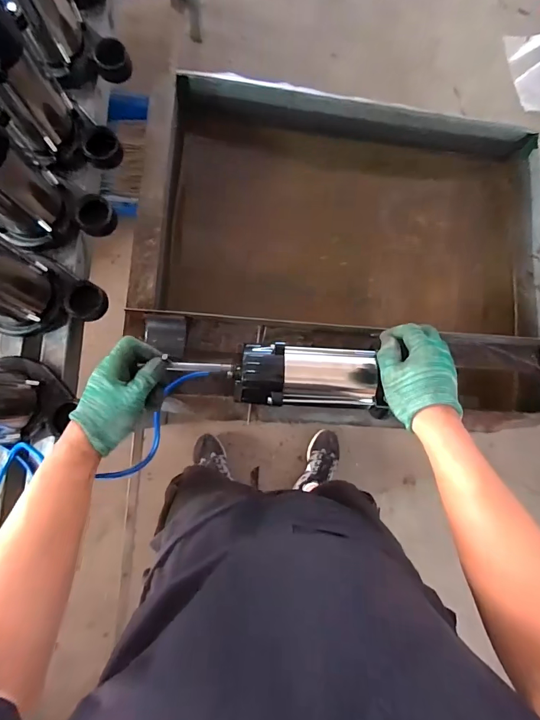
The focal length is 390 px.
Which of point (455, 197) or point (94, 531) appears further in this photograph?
point (94, 531)

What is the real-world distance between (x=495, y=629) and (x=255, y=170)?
0.834 meters

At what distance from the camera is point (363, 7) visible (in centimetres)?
168.6

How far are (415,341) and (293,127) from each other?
0.565 m

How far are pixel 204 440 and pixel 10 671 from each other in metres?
1.027

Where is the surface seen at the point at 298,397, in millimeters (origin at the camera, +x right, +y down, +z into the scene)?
(41, 52, 541)

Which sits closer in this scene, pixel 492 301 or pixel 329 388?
pixel 329 388

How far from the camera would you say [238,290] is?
0.856 meters

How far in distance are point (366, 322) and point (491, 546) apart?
0.586 m

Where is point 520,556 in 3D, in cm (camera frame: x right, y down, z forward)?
(23.2, 18.1, 35.0)

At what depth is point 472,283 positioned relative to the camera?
89.8 cm

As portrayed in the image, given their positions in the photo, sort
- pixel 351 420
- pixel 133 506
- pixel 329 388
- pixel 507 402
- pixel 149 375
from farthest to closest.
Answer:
pixel 133 506 > pixel 507 402 > pixel 351 420 > pixel 329 388 > pixel 149 375

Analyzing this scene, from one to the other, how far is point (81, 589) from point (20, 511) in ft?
3.889

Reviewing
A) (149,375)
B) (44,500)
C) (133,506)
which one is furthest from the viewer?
(133,506)

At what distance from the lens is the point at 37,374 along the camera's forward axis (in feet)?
1.834

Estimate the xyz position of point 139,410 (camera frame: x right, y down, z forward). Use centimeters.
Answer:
(-15.6, 6.0, 47.4)

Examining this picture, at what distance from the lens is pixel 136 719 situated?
0.207 metres

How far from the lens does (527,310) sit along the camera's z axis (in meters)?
0.755

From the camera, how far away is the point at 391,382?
1.472 ft

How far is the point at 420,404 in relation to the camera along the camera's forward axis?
42.8 cm

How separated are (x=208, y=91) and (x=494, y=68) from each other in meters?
1.830

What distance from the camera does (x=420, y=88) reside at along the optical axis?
1721 mm

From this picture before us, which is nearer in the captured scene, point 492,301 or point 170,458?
point 492,301
